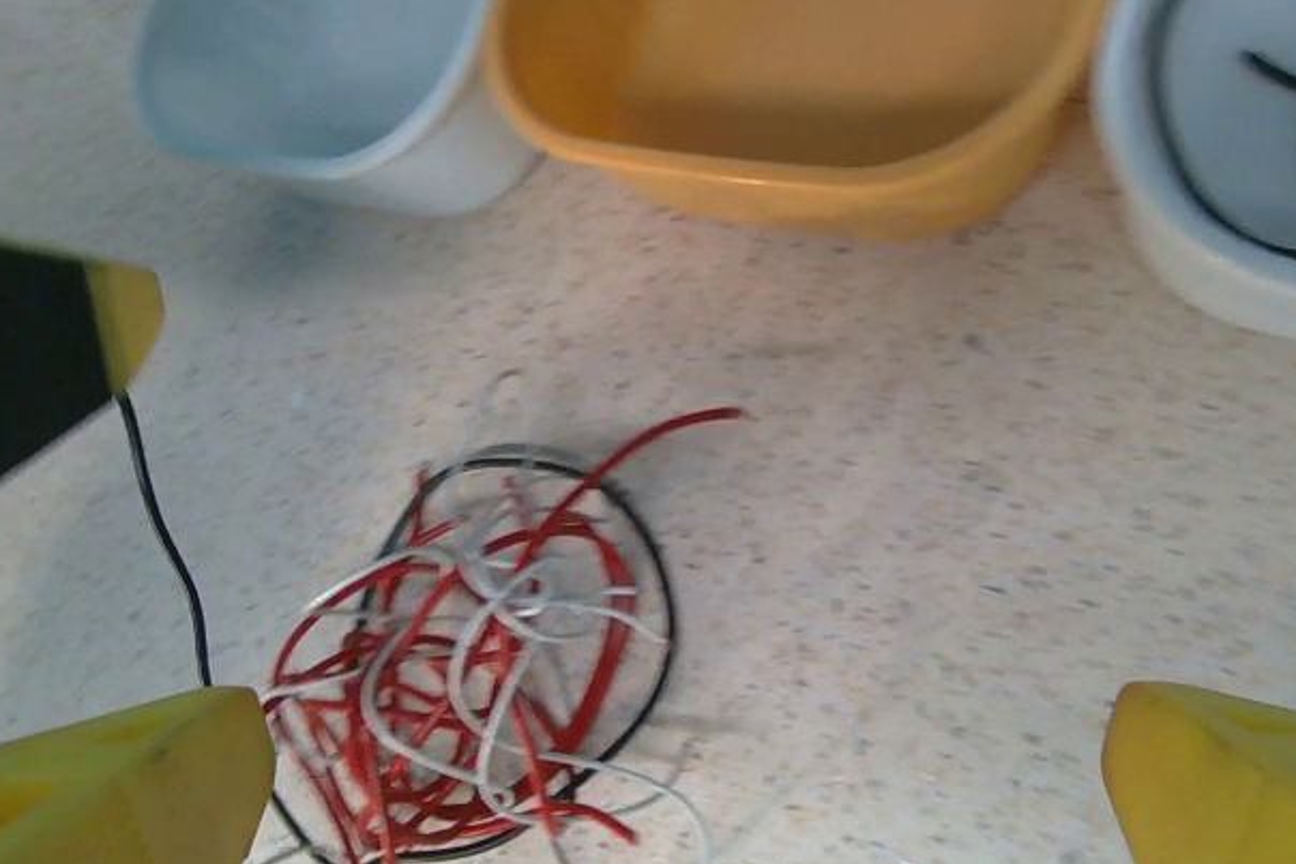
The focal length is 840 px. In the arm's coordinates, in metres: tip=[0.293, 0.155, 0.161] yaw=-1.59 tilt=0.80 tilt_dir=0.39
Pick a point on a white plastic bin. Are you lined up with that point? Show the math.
White plastic bin: at (310, 56)
Going straight down, the gripper lands at: (896, 674)
Offset right in the picture: about -0.224 m
Offset up in the picture: about 0.252 m
Picture right, in the arm's axes = (cos(yaw), sin(yaw)) = (cos(-1.59), sin(-1.59)) = (-0.019, -1.000)
Picture up, in the arm's axes = (-sin(yaw), cos(yaw)) = (1.000, -0.019)
Move = offset right * picture right + offset up * picture up = -0.224 * (-0.019, -1.000) + 0.252 * (1.000, -0.019) = (0.256, 0.219) m
Goal = tip + move = (0.293, 0.155) + (0.256, 0.219) = (0.549, 0.374) m
Distance to move = sqrt(0.256^2 + 0.219^2) = 0.337 m
Lined up (within 0.02 m)? 0.337 >= 0.02, so no
